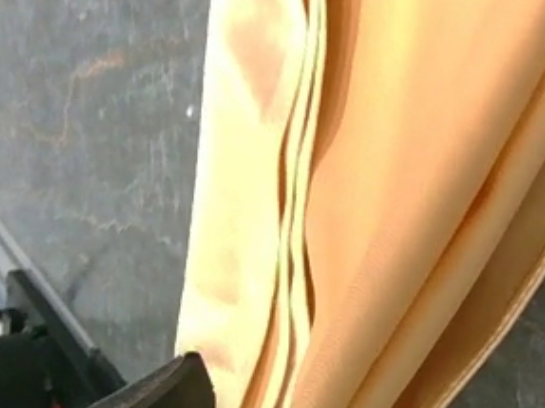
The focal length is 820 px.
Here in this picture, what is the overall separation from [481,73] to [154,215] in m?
0.249

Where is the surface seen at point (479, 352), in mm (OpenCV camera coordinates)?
(53, 38, 202)

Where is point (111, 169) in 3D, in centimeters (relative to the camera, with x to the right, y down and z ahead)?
(-8.1, -1.7, 45.8)

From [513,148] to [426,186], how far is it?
2.2 centimetres

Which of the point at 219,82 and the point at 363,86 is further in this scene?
the point at 219,82

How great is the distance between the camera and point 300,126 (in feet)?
0.897

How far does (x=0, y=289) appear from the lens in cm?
67.4

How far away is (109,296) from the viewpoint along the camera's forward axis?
1.548ft

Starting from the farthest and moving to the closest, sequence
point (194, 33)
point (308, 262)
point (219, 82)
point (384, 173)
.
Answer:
point (194, 33)
point (219, 82)
point (308, 262)
point (384, 173)

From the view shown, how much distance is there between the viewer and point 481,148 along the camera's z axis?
7.08 inches

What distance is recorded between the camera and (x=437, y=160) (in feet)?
0.602

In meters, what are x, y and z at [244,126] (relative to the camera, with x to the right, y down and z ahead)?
(-0.009, -0.027, 0.303)

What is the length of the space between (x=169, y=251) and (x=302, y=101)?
14.8 centimetres

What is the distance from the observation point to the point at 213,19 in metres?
0.307

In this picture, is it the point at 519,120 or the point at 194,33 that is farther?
the point at 194,33

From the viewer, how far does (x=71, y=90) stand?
1.659 feet

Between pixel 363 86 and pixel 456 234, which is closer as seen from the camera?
pixel 456 234

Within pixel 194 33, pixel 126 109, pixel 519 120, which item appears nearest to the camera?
pixel 519 120

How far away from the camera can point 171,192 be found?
15.45 inches

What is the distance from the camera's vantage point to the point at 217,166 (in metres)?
0.319

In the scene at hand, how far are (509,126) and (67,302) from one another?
409 millimetres

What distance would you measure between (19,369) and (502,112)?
0.407m

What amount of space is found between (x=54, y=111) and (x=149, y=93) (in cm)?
14.7
